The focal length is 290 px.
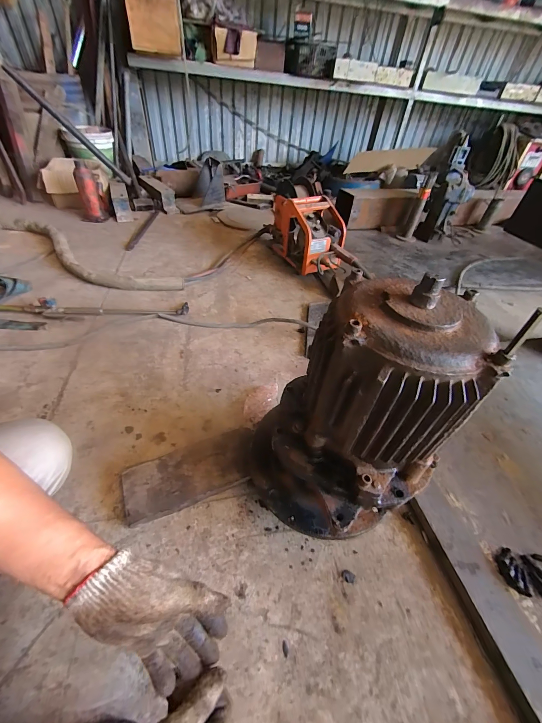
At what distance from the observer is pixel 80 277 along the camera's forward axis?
116.1 cm

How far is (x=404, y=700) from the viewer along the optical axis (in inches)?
17.65

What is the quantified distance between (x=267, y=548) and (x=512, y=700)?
1.405 feet

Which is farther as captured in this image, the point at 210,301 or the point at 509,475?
the point at 210,301

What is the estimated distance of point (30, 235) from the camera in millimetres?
1427

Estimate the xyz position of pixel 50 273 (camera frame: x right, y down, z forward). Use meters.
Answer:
(-0.915, -0.364, 1.182)

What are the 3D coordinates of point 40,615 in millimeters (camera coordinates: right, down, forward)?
(-370, 407, 468)

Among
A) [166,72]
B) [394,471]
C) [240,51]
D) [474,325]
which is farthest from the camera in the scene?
[166,72]

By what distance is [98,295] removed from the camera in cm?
112.2

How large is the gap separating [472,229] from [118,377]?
243.6 cm

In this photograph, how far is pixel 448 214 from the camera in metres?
1.681

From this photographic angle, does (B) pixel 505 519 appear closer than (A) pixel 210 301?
Yes

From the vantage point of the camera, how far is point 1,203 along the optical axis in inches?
60.26

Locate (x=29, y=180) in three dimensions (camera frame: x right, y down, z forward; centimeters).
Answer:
(-144.4, -108.4, 169.3)

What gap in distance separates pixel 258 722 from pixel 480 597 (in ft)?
1.378

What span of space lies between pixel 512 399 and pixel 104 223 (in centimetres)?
207.8

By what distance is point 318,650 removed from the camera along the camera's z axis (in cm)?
47.6

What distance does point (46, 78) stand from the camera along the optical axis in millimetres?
1629

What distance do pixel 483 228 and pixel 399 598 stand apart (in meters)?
2.413

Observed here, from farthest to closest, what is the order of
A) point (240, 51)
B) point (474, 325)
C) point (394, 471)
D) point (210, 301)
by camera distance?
point (240, 51), point (210, 301), point (394, 471), point (474, 325)

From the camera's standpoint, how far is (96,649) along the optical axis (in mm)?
452

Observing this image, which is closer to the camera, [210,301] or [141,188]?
[210,301]

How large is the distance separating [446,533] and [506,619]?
0.140 m
